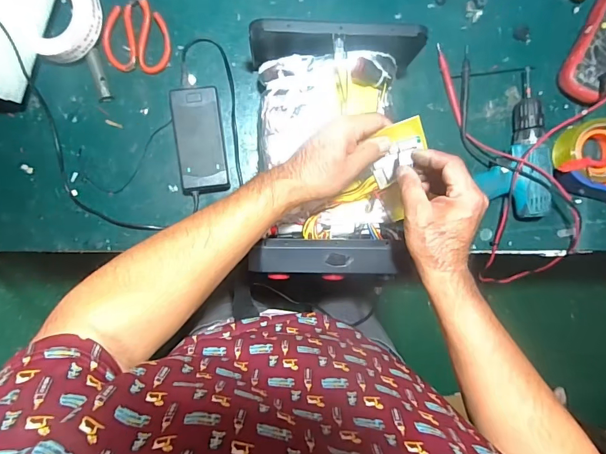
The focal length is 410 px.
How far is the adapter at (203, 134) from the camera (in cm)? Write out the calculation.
Endpoints: (191, 86), (207, 193)
Real size ≈ 16.6 cm
Size in the image = √((207 − 191)² + (193 − 86)²) = 108 px
Depth = focal length × real size / size in the image = 410 × 16.6 / 108 = 63.0 cm
